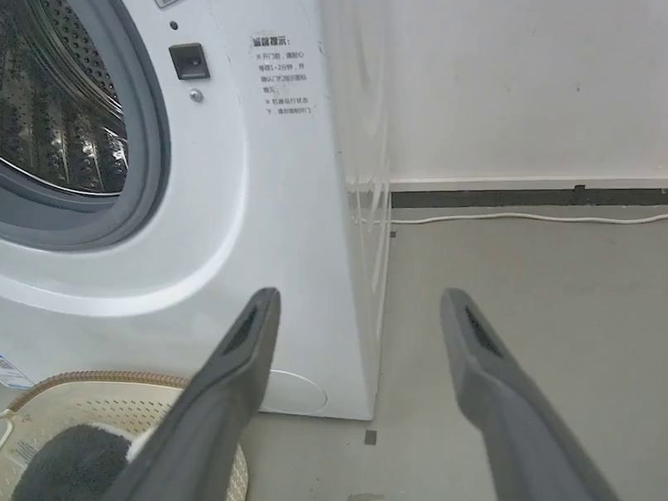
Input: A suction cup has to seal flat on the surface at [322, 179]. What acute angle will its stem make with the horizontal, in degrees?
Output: 2°
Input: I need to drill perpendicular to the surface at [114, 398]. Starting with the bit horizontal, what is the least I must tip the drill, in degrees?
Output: 10°
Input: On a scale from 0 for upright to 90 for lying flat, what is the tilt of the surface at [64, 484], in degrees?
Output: 69°
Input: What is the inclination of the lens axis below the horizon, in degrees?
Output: 40°
